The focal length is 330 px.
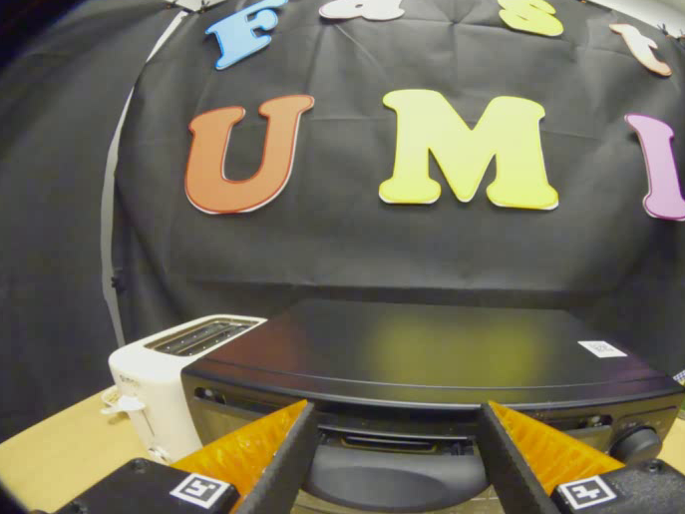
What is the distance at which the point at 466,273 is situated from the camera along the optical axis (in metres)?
0.53

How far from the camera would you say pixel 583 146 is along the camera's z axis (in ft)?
1.65

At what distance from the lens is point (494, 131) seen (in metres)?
0.55

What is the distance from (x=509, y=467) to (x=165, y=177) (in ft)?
2.77

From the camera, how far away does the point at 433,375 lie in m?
0.17

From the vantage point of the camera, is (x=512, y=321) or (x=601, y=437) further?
(x=512, y=321)

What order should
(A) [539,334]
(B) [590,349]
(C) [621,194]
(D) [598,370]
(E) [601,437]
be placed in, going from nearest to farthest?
(E) [601,437] → (D) [598,370] → (B) [590,349] → (A) [539,334] → (C) [621,194]

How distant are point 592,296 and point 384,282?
0.40 m

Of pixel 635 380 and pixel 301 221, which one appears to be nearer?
pixel 635 380

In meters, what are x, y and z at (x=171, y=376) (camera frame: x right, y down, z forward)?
(-0.149, 0.106, 0.228)

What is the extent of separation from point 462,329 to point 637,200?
56.6cm

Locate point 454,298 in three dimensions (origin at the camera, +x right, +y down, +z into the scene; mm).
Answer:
(187, 79, 523)

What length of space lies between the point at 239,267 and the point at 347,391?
510 millimetres

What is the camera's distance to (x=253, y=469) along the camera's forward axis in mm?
83

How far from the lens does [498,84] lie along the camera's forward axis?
0.57 meters

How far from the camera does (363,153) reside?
598mm

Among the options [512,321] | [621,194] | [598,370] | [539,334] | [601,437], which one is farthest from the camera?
[621,194]

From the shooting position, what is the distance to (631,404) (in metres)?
0.10

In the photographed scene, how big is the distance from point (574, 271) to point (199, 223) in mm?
752

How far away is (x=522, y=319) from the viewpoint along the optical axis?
269mm

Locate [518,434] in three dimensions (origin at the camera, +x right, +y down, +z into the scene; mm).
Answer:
(65, 77, 93)

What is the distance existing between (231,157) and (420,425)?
686 millimetres

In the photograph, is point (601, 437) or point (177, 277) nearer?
point (601, 437)
